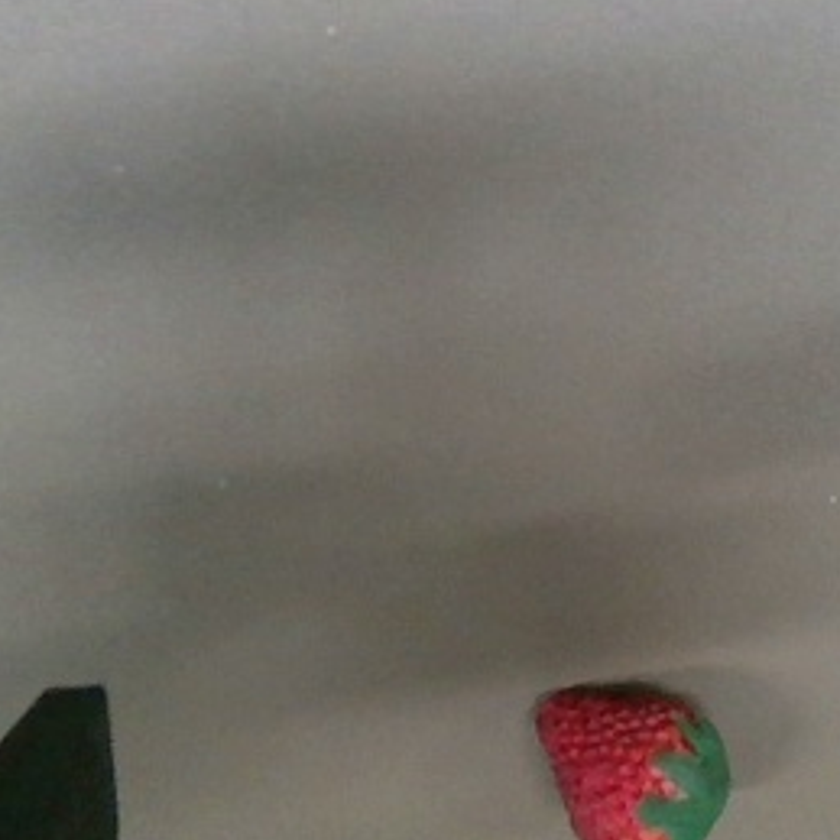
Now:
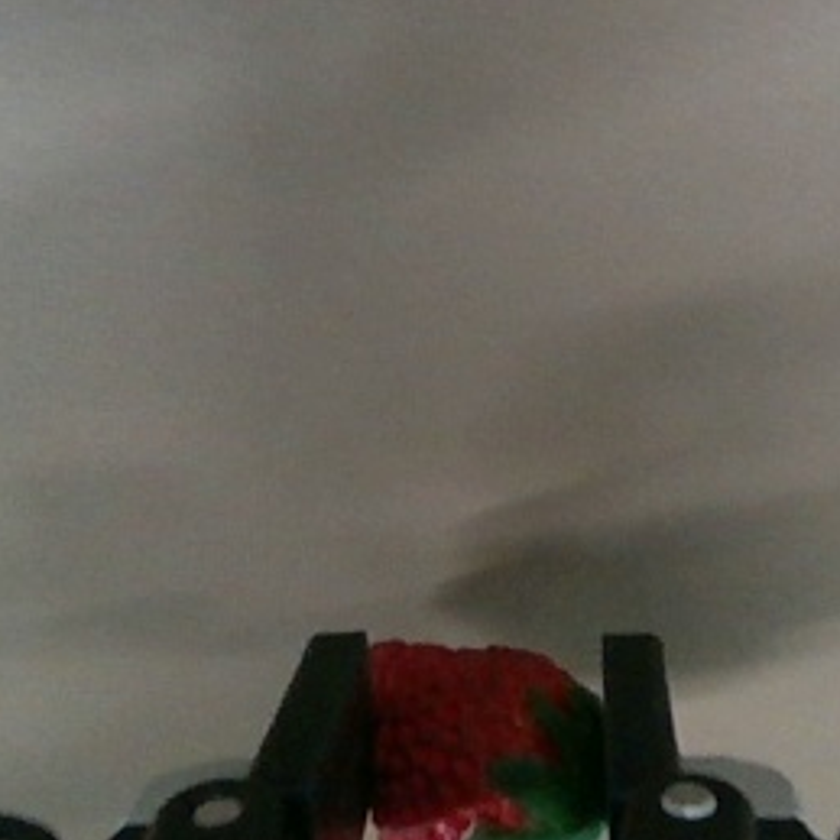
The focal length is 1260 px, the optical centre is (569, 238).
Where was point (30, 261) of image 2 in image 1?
[266, 415]
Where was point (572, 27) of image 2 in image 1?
[627, 281]
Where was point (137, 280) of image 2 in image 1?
[334, 431]
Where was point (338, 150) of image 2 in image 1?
[475, 352]
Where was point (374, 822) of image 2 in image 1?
on the gripper
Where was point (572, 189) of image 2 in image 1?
[621, 383]
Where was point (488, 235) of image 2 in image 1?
[565, 411]
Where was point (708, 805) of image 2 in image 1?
on the gripper
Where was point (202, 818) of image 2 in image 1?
on the gripper
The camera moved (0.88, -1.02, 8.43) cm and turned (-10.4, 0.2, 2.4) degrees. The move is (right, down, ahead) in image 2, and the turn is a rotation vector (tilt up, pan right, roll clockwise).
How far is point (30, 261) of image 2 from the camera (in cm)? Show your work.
Same point in image 1: (266, 415)
Lens distortion: small
Without the rotation = (266, 415) rotated by (10.4, -0.2, -2.4) degrees = (267, 198)
Parallax in x = 267 - 30 = 237 px
Pixels from centre = 267 - 569 = -302 px
Depth = (focal length * move right - pixels from centre * move ahead) / parallax = (1260 * 0.88 - (-302) * 8.43) / 237 = (1108.8 - (-2545.86)) / 237 = 3654.66 / 237 = 15.4 cm
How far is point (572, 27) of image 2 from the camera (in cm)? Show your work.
Same point in image 1: (627, 281)
Lens distortion: small
Without the rotation = (627, 281) rotated by (10.4, -0.2, -2.4) degrees = (620, 49)
Parallax in x = 620 - 572 = 48 px
Pixels from centre = 620 - 569 = 51 px
Depth = (focal length * move right - pixels from centre * move ahead) / parallax = (1260 * 0.88 - 51 * 8.43) / 48 = (1108.8 - 429.93) / 48 = 678.87 / 48 = 14.1 cm
